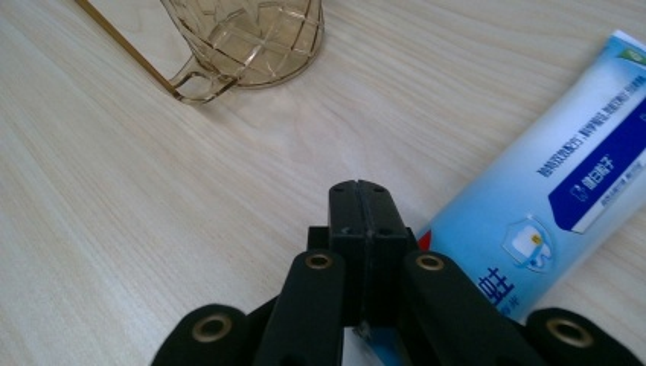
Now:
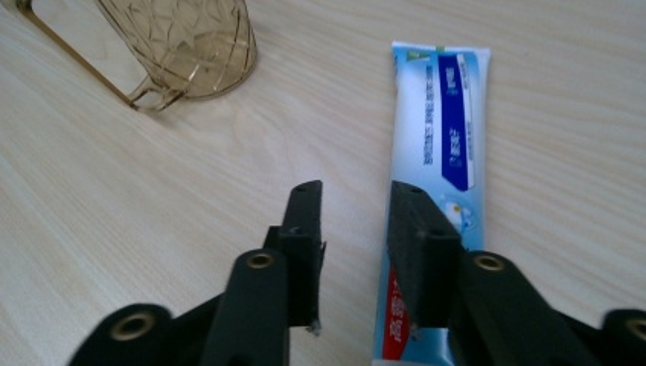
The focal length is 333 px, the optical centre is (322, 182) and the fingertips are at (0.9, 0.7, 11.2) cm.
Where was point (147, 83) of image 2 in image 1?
[191, 64]
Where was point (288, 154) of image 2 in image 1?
[369, 167]
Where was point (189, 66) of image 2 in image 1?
[247, 46]
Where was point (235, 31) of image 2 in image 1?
[306, 4]
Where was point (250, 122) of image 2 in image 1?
[318, 121]
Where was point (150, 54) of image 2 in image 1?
[199, 29]
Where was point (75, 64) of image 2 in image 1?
[106, 37]
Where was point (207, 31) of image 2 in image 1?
[274, 1]
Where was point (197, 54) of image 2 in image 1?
[258, 31]
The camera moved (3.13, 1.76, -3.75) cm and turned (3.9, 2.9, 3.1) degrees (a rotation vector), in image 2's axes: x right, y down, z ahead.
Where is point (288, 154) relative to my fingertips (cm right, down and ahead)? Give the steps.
Same point in image 1: (369, 167)
Lens distortion: small
With the camera's turn undone = (369, 167) rotated by (-3.9, -2.9, -3.1) degrees = (352, 188)
Shift in x = 352 - 288 = 64 px
Pixels from centre = 352 - 322 = 30 px
Depth = (focal length * move right - pixels from centre * move ahead) / shift = (333 * 3.13 - 30 * (-3.75)) / 64 = (1042.29 - (-112.5)) / 64 = 1154.79 / 64 = 18.0 cm
Right of the camera = (x - centre x) * depth / focal length = (288 - 322) * 18.0 / 333 = -1.8 cm
Down from the camera = (y - centre y) * depth / focal length = (154 - 182) * 18.0 / 333 = -1.5 cm
Offset = (right, down, depth) - fingertips = (-1.8, -1.5, 18.0) - (0.9, 0.7, 11.2) = (-2.7, -2.2, 6.8) cm
Between the fingers? no
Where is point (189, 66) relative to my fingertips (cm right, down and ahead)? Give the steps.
Same point in image 1: (247, 46)
Lens distortion: small
With the camera's turn undone = (247, 46) rotated by (-3.9, -2.9, -3.1) degrees = (225, 75)
Shift in x = 225 - 189 = 36 px
Pixels from centre = 225 - 322 = -97 px
Depth = (focal length * move right - pixels from centre * move ahead) / shift = (333 * 3.13 - (-97) * (-3.75)) / 36 = (1042.29 - 363.75) / 36 = 678.54 / 36 = 18.8 cm
Right of the camera = (x - centre x) * depth / focal length = (189 - 322) * 18.8 / 333 = -7.5 cm
Down from the camera = (y - centre y) * depth / focal length = (66 - 182) * 18.8 / 333 = -6.5 cm
Offset = (right, down, depth) - fingertips = (-7.5, -6.5, 18.8) - (0.9, 0.7, 11.2) = (-8.4, -7.2, 7.6) cm
Between the fingers? no
